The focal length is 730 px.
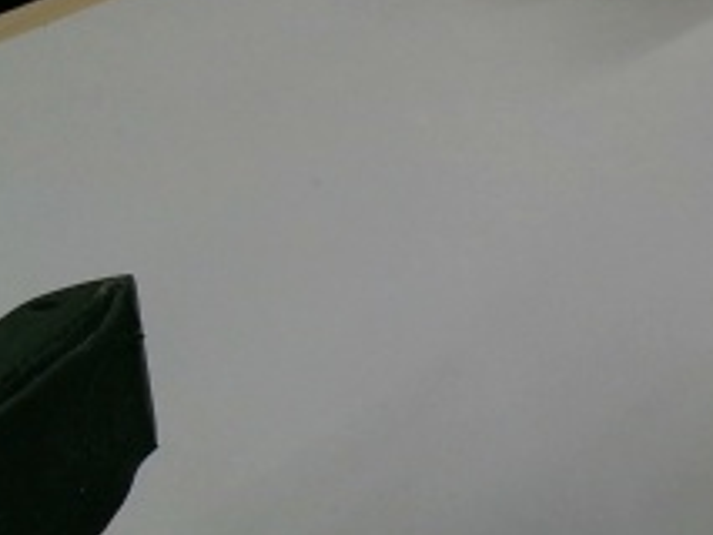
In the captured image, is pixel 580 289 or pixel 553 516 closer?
pixel 553 516

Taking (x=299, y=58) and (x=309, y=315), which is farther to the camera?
(x=299, y=58)

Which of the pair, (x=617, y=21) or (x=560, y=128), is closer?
(x=560, y=128)

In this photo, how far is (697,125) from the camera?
24.2 centimetres

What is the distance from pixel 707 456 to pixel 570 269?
2.74 inches

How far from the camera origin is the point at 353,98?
0.300m

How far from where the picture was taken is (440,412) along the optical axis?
0.186 meters

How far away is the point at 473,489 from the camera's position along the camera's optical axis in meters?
0.169

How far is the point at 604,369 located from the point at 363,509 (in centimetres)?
7.1

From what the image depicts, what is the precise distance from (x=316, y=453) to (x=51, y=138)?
210 mm

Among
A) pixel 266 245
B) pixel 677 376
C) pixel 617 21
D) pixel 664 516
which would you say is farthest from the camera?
pixel 617 21

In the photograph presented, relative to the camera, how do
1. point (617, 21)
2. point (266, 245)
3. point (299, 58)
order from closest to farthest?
point (266, 245)
point (617, 21)
point (299, 58)

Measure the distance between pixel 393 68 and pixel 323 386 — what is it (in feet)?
0.529

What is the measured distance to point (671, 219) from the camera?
0.215 m

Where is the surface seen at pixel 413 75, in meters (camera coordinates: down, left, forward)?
(-0.079, -0.025, 0.304)

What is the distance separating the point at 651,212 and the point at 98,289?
0.178 metres

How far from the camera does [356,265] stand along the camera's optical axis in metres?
0.232

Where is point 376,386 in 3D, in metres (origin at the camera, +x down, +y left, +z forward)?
(0.032, -0.006, 0.197)

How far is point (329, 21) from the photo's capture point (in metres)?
0.352

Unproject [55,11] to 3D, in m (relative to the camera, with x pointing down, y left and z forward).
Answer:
(-0.139, 0.162, 0.427)

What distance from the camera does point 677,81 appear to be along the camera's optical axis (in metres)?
0.262

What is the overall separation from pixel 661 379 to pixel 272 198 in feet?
0.487

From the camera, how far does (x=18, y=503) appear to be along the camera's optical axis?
71 mm
